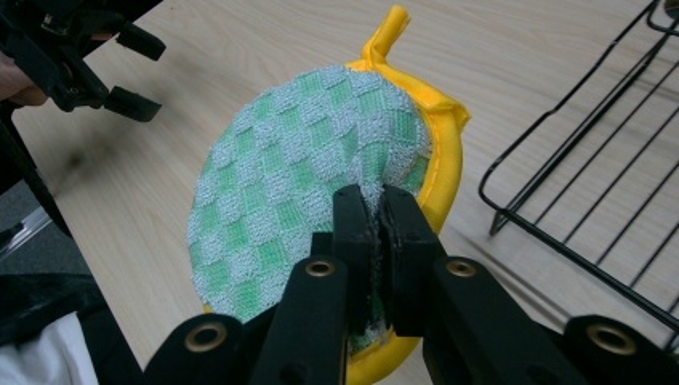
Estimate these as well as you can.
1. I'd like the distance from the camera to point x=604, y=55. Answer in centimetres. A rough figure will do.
29
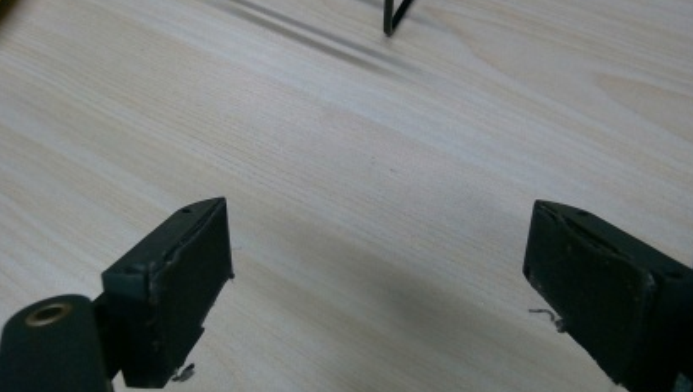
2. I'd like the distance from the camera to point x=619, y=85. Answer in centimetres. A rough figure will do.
17
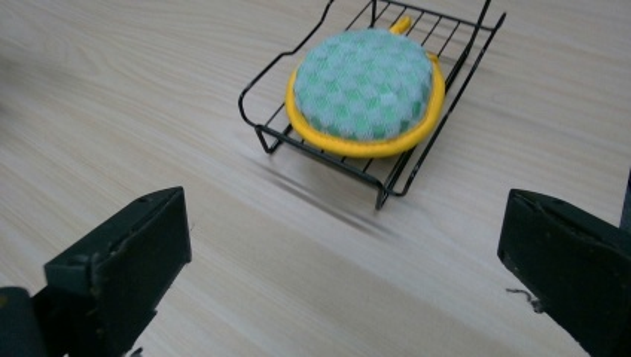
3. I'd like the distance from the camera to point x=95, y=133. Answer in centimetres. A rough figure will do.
32
